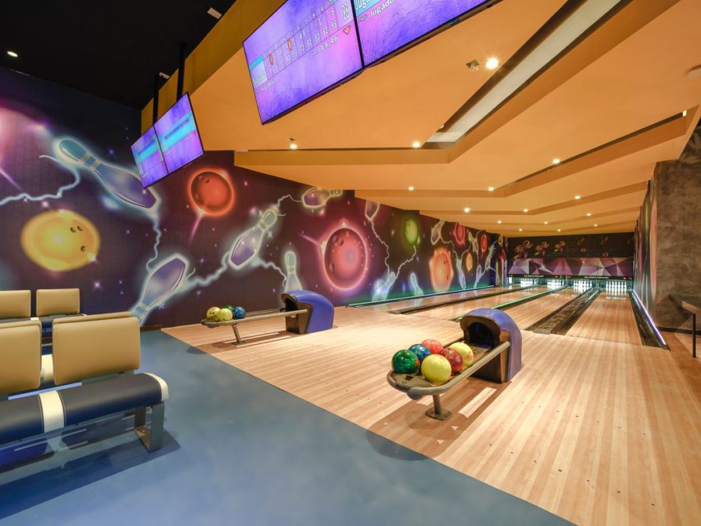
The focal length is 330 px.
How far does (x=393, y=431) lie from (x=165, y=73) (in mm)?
4374

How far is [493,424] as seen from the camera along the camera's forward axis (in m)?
2.07

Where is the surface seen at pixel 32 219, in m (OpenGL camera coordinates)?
(-3.77, 0.52, -3.96)

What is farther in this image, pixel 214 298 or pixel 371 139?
pixel 214 298

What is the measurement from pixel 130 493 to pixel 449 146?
5.16m

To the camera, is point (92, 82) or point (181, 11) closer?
point (181, 11)

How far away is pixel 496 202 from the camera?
8.13m

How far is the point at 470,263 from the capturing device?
13894mm

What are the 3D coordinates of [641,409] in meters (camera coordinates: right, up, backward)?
(2.04, -1.03, -2.28)

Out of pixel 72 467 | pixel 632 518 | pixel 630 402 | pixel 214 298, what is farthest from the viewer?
pixel 214 298

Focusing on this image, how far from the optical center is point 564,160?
17.6 ft

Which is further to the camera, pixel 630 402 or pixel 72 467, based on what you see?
pixel 630 402

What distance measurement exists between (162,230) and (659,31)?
229 inches

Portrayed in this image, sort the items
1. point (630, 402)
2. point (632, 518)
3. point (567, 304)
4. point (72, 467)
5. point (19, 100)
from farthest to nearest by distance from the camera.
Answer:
point (567, 304) → point (19, 100) → point (630, 402) → point (72, 467) → point (632, 518)

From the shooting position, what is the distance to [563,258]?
15476 mm

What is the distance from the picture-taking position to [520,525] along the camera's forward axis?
1244 millimetres

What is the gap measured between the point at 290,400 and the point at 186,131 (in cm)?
257

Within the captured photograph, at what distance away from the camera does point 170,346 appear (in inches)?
157

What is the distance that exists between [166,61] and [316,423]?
153 inches

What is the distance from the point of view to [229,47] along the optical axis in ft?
8.92

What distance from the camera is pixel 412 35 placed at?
1.38 meters

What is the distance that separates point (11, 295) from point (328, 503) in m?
4.14

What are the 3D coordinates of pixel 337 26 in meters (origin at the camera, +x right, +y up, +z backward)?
(-0.06, 1.17, -1.63)
